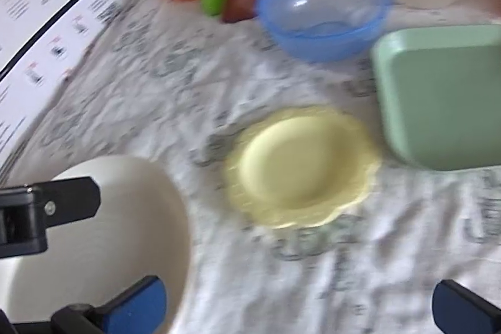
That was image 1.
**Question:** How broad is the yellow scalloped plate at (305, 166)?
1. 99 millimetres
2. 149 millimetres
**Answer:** 1

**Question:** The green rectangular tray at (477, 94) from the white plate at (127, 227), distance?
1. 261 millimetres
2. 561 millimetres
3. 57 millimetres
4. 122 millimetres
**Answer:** 1

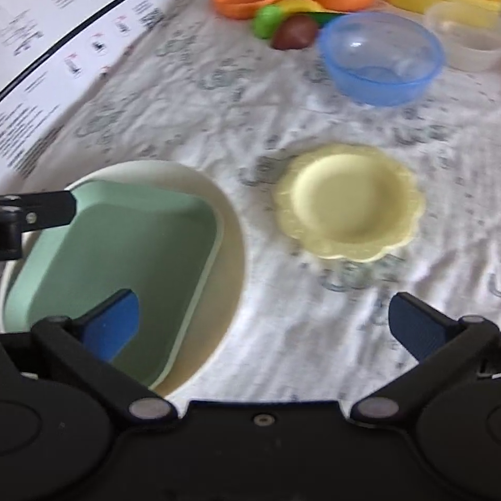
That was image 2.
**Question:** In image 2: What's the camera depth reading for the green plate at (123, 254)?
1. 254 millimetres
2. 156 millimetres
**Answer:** 1

